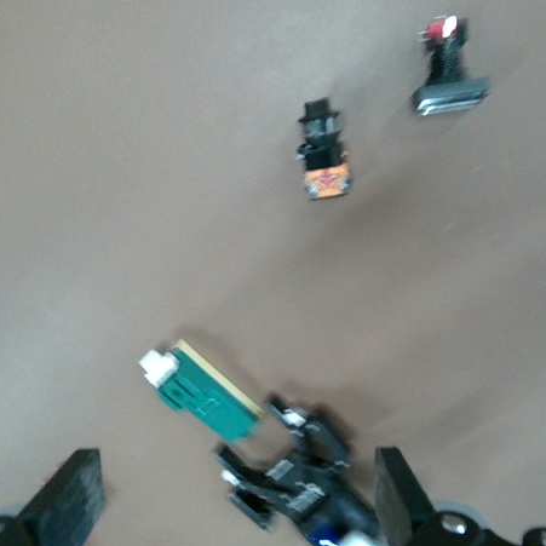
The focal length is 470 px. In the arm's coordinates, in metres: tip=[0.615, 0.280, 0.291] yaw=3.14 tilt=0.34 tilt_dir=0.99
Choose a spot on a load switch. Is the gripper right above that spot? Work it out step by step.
Load switch: pixel (203, 390)
Going straight down, the gripper lands at: (313, 234)
Error right in the picture ≈ -0.103 m
Error up in the picture ≈ -0.154 m
Picture right, in the arm's axes = (cos(yaw), sin(yaw)) = (cos(3.14), sin(3.14)) = (-1.000, 0.002)
Picture up, in the arm's axes = (-sin(yaw), cos(yaw)) = (-0.002, -1.000)
Move = error right × picture right + error up × picture up = -0.103 × (-1.000, 0.002) + (-0.154) × (-0.002, -1.000) = (0.103, 0.154) m
Target = tip + move = (0.615, 0.280) + (0.103, 0.154) = (0.718, 0.434) m
Distance to move = √(0.103² + 0.154²) = 0.185 m
Lined up (within 0.02 m)? 0.185 ≥ 0.02, so no
